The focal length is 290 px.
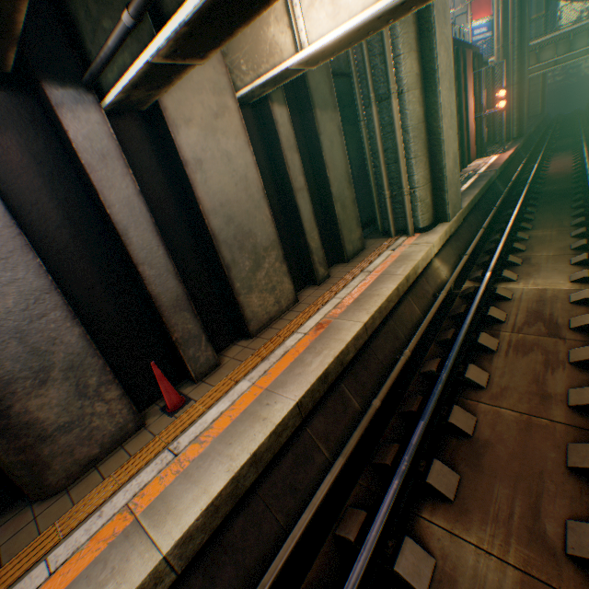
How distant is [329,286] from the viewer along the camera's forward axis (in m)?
7.11

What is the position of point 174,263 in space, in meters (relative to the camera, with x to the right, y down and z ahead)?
(-1.86, -0.48, 4.55)

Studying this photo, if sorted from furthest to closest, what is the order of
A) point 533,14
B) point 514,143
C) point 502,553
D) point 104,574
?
point 533,14 → point 514,143 → point 502,553 → point 104,574

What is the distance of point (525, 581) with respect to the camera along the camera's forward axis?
109 inches

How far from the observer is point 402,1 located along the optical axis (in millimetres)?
3355

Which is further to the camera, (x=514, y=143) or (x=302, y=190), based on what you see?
(x=514, y=143)

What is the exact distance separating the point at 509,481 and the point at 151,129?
684 centimetres

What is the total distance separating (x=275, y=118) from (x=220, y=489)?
632 centimetres

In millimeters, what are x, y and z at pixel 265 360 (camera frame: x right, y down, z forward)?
(-495, 1124, 5031)

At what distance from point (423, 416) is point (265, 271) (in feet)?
12.3

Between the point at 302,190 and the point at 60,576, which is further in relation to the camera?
the point at 302,190

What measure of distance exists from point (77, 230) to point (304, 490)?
4543mm

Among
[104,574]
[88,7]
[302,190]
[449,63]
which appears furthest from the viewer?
[449,63]

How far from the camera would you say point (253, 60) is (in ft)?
16.0

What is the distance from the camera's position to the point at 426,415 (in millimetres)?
4207

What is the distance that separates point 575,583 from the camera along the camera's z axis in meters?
2.66

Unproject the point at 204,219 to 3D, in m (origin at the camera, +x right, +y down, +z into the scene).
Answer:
(-1.50, -1.26, 4.94)

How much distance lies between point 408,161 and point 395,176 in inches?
20.4

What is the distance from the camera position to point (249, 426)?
149 inches

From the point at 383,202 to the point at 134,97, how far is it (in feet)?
23.8

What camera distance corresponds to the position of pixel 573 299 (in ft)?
19.8

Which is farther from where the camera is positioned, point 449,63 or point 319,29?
point 449,63

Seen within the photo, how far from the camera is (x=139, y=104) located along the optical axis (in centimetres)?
411
